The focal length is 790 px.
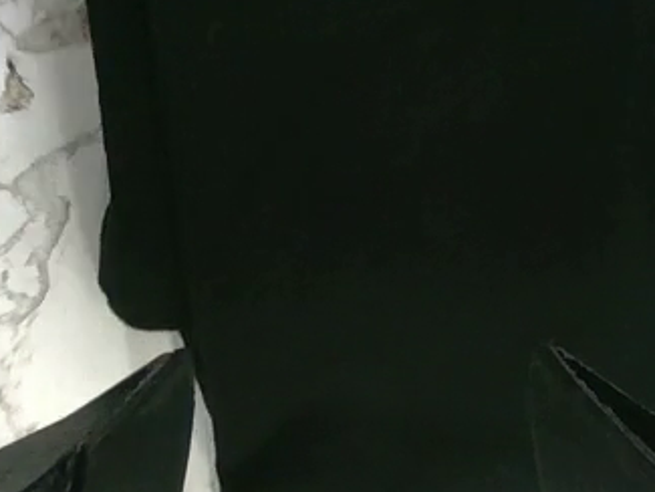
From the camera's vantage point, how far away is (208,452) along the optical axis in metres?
0.22

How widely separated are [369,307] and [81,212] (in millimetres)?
71

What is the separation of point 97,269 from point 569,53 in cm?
12.0

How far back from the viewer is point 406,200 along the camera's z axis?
182 millimetres

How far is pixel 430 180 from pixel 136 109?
6.6cm

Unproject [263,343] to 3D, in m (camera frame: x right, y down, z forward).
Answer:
(-0.015, 0.023, 0.187)

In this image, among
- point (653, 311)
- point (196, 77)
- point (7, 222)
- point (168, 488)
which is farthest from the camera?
point (653, 311)

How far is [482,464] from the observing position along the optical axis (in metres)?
0.22

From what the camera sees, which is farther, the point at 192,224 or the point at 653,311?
the point at 653,311

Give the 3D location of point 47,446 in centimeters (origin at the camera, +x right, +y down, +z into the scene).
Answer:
(-3.6, 2.6, 10.2)

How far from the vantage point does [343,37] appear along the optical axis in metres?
0.16

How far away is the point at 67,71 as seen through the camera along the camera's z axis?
0.17m

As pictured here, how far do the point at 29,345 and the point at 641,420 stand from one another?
0.14 metres

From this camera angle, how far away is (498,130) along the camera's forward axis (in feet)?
0.59

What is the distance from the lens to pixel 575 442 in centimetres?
12.0

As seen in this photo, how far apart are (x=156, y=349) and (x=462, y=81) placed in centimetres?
10.1

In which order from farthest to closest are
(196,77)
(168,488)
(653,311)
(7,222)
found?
(653,311) → (7,222) → (196,77) → (168,488)

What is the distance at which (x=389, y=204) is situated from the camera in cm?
18.1

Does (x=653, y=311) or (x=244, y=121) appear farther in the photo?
(x=653, y=311)

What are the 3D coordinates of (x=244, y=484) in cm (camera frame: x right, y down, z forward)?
(-2.1, 6.1, 20.0)

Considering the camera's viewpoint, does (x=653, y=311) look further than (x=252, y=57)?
Yes

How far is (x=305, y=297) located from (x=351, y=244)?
0.64 inches

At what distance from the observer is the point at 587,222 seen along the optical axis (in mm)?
193
